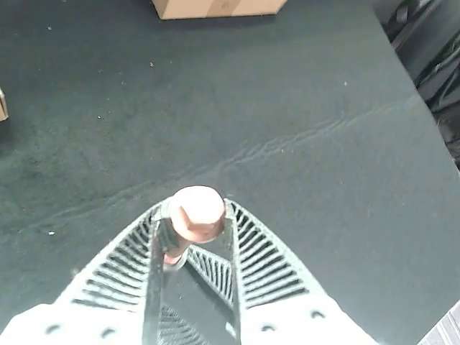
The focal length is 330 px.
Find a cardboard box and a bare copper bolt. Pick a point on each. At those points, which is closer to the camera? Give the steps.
Cardboard box: pixel (187, 12), depth ≈ 36.1 cm
Bare copper bolt: pixel (197, 206), depth ≈ 12.1 cm
Compare the depths: 12.1 < 36.1
Answer: bare copper bolt
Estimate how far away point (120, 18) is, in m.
0.34
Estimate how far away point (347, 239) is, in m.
0.37
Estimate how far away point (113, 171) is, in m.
0.29
